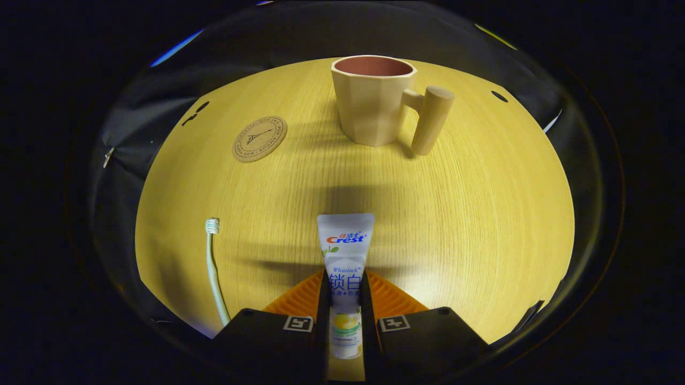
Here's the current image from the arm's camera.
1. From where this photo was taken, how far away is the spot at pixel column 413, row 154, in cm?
Close to 18.1 cm.
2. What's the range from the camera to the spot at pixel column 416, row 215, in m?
Close to 0.156 m.
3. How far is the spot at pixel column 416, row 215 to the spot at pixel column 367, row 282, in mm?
I'd say 85 mm.
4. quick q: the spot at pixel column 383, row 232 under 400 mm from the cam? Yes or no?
yes
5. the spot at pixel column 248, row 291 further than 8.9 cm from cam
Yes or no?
yes
